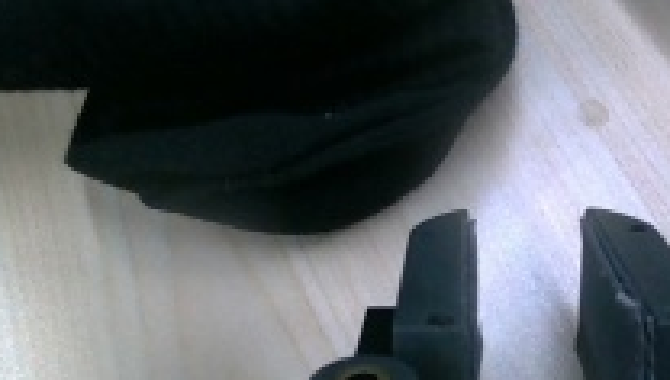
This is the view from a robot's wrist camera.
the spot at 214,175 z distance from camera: 12.3 cm
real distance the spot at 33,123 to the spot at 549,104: 10.6 cm
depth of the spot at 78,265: 14.0 cm
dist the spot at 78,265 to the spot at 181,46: 5.0 cm
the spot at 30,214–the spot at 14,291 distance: 1.6 cm
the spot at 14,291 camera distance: 14.0 cm
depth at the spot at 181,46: 11.4 cm
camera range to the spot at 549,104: 13.4 cm
